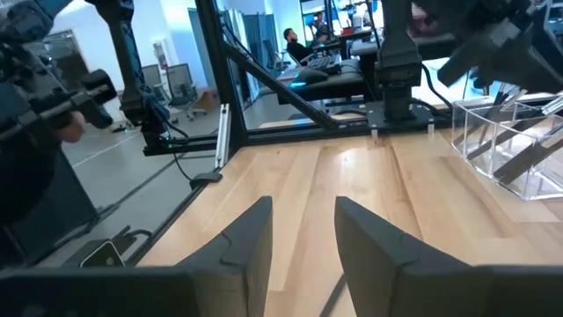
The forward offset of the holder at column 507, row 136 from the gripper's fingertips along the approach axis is 24.3 centimetres.
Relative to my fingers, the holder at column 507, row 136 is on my right.
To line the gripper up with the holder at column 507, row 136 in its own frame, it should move 27.0 centimetres to the right and 3.9 centimetres down.
